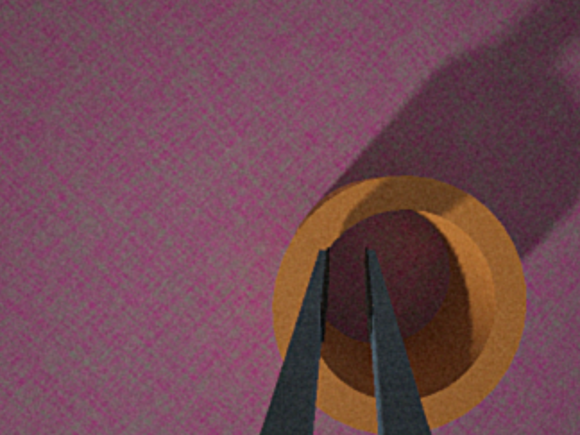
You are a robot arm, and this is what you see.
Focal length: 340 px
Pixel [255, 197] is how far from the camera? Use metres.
It's 0.180 m away.

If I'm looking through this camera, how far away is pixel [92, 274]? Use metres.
Roughly 0.192 m.

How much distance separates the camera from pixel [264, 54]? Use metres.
The camera is 0.172 m from pixel [264, 54].

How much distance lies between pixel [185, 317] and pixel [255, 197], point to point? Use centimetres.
I get 7.0 cm.

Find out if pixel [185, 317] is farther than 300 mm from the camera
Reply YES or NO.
NO

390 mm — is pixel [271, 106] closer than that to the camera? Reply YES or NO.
YES

